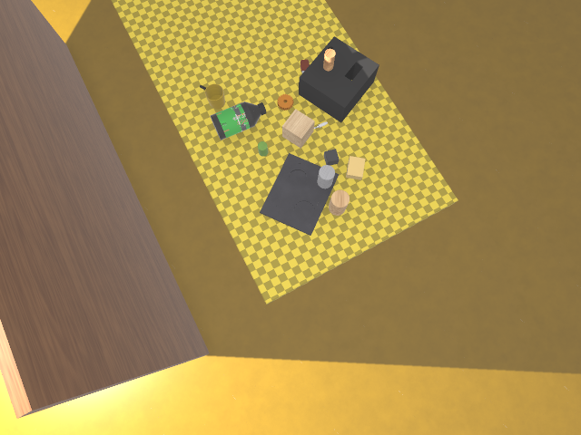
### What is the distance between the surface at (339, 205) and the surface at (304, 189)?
11.8 cm.

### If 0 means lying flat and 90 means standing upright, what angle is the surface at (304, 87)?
89°.

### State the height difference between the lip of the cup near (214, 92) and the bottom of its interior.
4.7 cm.

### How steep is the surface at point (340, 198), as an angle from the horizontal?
0°.

